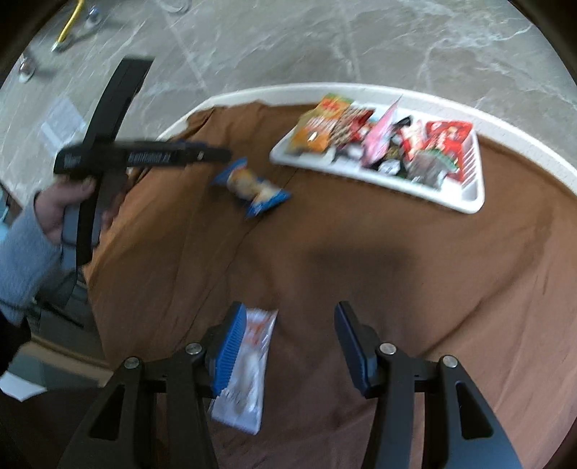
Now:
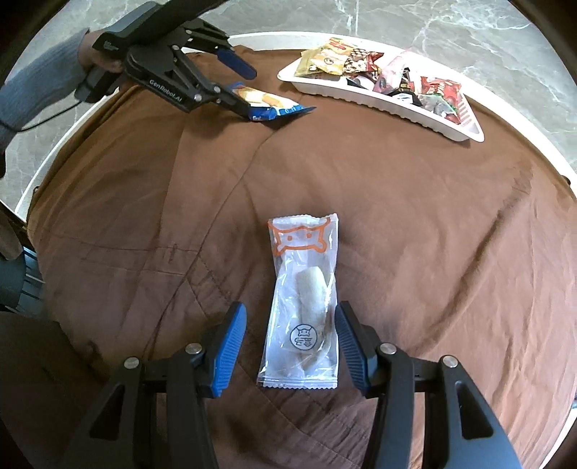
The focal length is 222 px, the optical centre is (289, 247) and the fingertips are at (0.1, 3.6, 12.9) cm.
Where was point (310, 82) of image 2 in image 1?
[295, 162]
